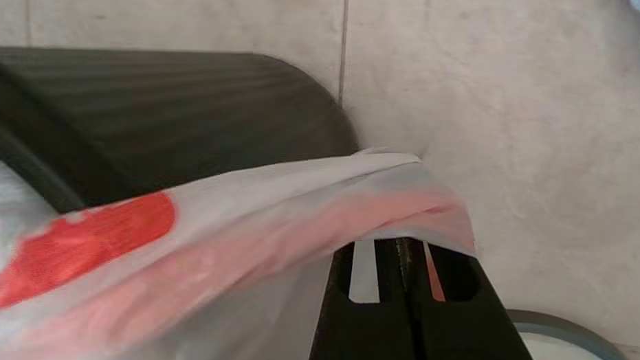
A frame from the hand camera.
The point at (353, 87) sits 36.0 centimeters from the camera.
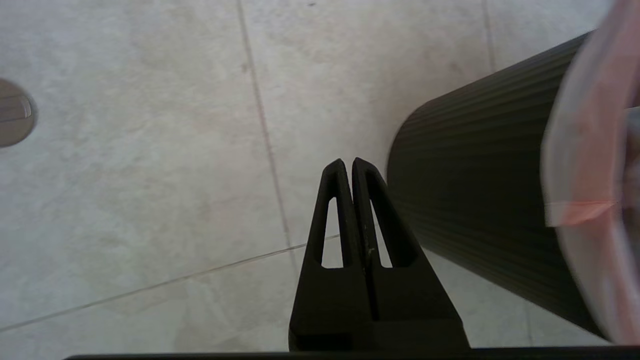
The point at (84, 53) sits 28.9 centimeters from the camera.
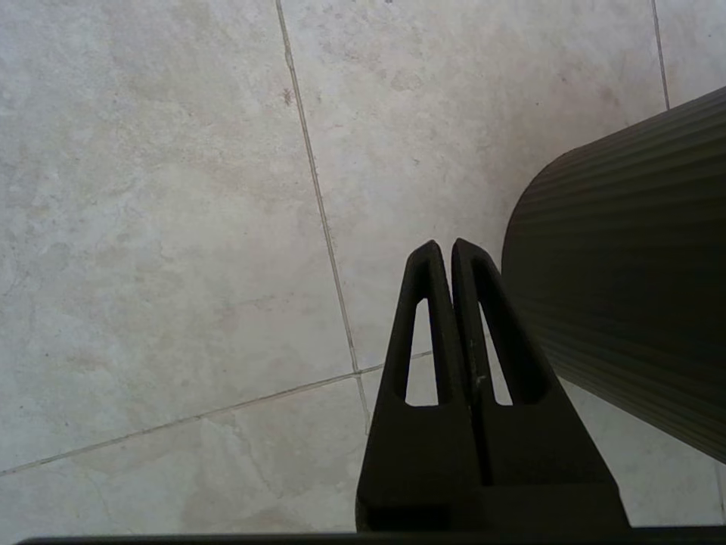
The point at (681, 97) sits 40.5 centimeters from the camera.
